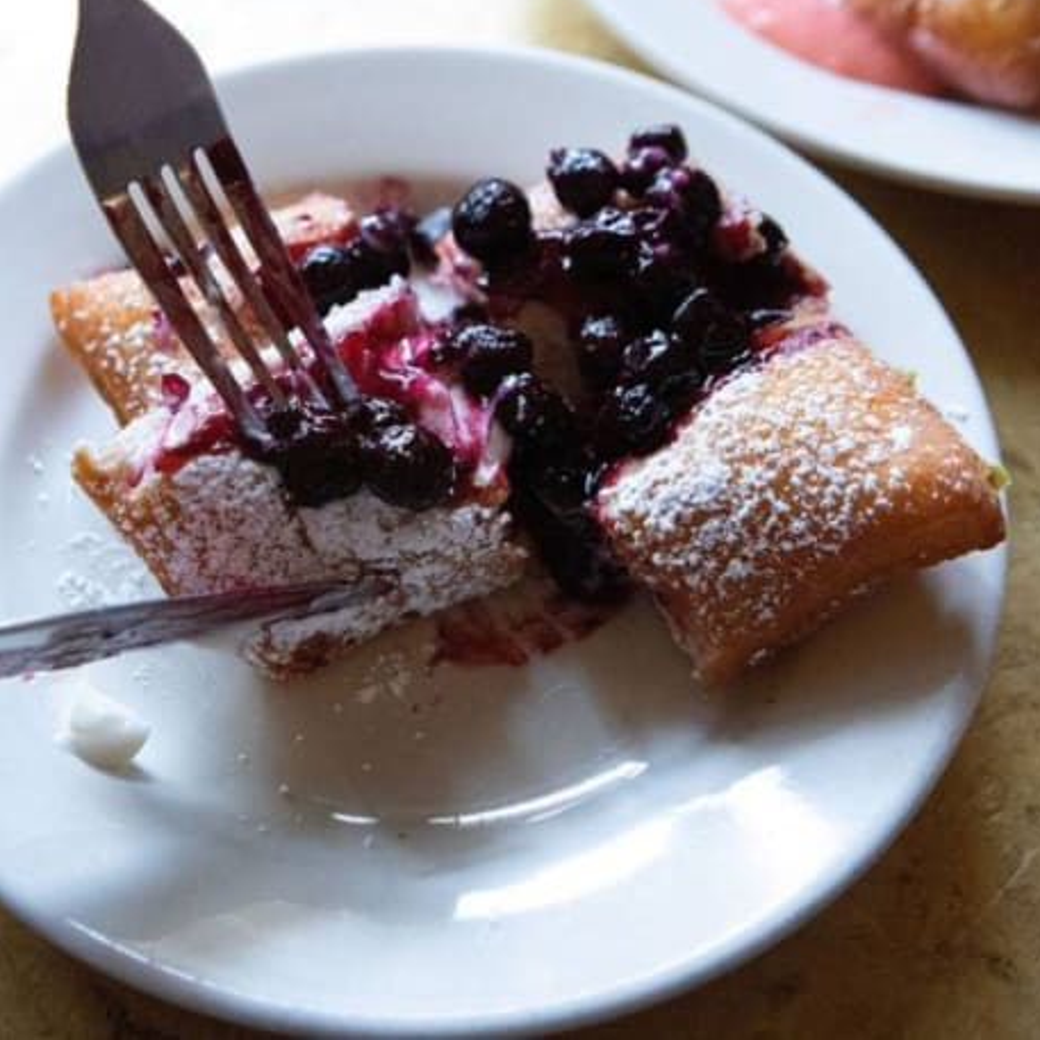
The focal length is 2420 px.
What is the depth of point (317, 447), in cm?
47.1
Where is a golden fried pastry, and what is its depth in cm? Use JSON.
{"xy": [793, 499], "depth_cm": 47.0}
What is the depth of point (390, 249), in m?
0.532
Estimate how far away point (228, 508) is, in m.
0.479
